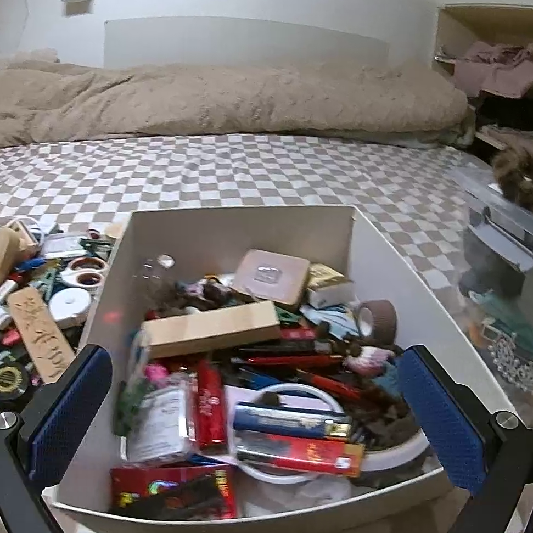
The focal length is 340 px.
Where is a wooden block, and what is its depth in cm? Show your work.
Pixel: (209, 329)
Edges: (146, 341), (278, 318)
Apparent size = sqrt((278 - 146)^2 + (341 - 318)^2) = 134 px
True size: about 11.6 cm
Distance from the camera = focal length * true size / apparent size = 340 * 11.6 / 134 = 29.4 cm
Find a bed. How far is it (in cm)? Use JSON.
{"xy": [198, 180], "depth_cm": 70.6}
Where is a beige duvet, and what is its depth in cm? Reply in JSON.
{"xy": [209, 104], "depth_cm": 94.8}
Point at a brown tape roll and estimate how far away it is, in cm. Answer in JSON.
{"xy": [377, 318], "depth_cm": 30.3}
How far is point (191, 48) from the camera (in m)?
1.11
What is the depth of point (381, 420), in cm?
21.1
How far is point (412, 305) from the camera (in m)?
0.28
